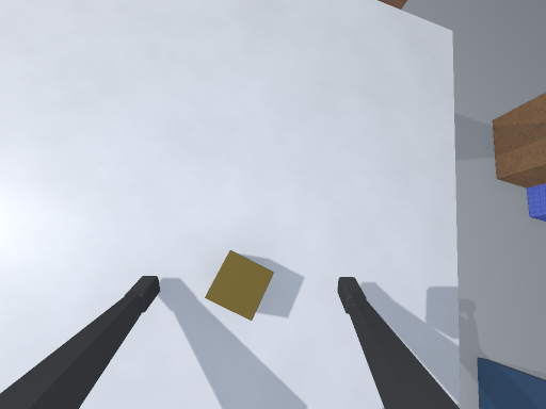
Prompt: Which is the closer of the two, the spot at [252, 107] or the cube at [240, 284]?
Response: cube at [240, 284]

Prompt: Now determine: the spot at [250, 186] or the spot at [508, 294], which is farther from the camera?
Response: spot at [508, 294]

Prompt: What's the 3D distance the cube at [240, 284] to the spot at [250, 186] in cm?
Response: 7.5

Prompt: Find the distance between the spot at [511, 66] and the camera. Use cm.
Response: 178.1

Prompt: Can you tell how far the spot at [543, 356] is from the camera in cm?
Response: 125.0

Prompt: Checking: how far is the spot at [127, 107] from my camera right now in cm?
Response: 17.6

